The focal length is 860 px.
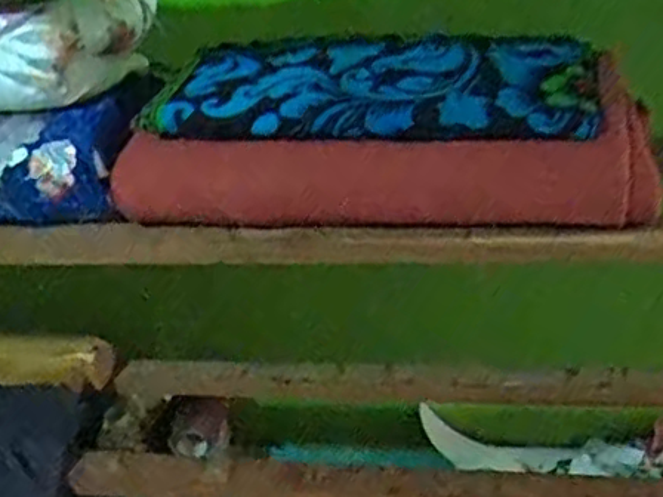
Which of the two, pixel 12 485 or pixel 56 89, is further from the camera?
pixel 12 485

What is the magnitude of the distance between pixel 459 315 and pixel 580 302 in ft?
0.321

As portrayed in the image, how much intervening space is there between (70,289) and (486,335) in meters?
0.408

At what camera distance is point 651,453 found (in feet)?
3.120

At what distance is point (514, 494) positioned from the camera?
676mm

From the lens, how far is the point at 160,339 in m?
0.872

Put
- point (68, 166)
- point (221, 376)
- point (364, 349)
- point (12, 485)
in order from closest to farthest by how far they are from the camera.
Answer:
point (68, 166)
point (12, 485)
point (364, 349)
point (221, 376)

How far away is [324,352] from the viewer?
0.824 meters

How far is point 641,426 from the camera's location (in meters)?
0.956

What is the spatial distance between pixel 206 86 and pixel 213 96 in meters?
0.019

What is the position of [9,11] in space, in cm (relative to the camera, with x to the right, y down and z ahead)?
(-24.8, -18.3, 65.9)

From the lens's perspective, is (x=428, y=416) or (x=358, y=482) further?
(x=428, y=416)

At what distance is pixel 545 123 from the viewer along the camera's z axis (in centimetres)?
56.5

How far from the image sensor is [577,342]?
726 mm

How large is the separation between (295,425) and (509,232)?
2.024 feet

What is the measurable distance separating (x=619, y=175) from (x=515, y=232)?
0.075 metres

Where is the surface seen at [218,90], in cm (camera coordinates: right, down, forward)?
(-8.4, -11.8, 63.9)

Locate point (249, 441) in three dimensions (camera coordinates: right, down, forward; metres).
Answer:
(-0.110, 0.259, 1.147)

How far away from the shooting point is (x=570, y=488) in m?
0.676

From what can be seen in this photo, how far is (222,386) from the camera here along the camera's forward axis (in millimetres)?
921

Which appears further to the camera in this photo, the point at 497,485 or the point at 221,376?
the point at 221,376

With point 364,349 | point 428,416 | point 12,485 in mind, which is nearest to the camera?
point 12,485
